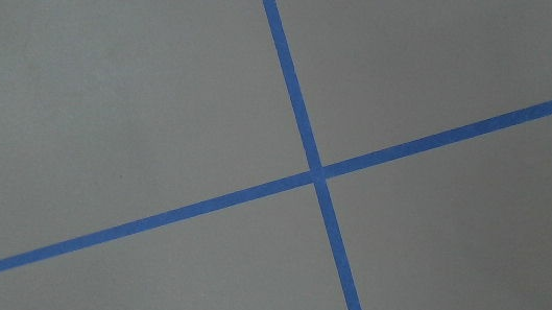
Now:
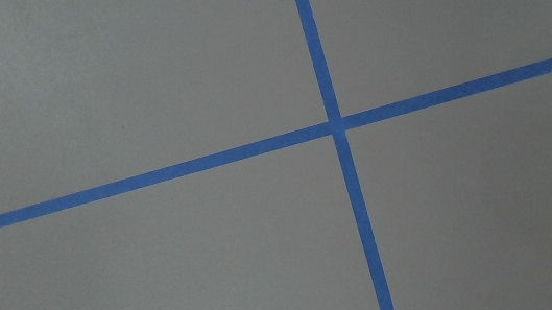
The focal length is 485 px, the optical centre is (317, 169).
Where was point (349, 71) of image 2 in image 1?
[329, 123]
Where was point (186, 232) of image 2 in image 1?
[178, 275]
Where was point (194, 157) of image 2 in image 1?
[185, 204]
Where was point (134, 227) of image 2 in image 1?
[130, 269]
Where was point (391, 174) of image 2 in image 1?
[370, 221]
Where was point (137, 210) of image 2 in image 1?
[133, 254]
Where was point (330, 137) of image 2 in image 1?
[311, 185]
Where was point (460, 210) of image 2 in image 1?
[437, 256]
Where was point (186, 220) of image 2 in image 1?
[178, 264]
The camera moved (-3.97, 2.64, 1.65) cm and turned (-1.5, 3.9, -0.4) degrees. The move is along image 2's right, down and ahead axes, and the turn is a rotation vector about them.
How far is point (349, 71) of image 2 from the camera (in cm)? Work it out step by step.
Match in image 1: (329, 123)
Lens distortion: small
Without the rotation = (329, 123) rotated by (1.5, -3.9, 0.4) degrees = (296, 110)
Shift in x = 296 - 349 = -53 px
Pixels from centre = 296 - 317 = -21 px
Depth = (focal length * move right - pixels from centre * move ahead) / shift = (485 * (-3.97) - (-21) * 1.65) / (-53) = (-1925.45 - (-34.65)) / (-53) = -1890.8 / (-53) = 35.7 cm
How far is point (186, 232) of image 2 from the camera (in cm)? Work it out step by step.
Match in image 1: (178, 275)
Lens distortion: small
Without the rotation = (178, 275) rotated by (1.5, -3.9, 0.4) degrees = (142, 263)
Shift in x = 142 - 186 = -44 px
Pixels from centre = 142 - 317 = -175 px
Depth = (focal length * move right - pixels from centre * move ahead) / shift = (485 * (-3.97) - (-175) * 1.65) / (-44) = (-1925.45 - (-288.75)) / (-44) = -1636.7 / (-44) = 37.2 cm
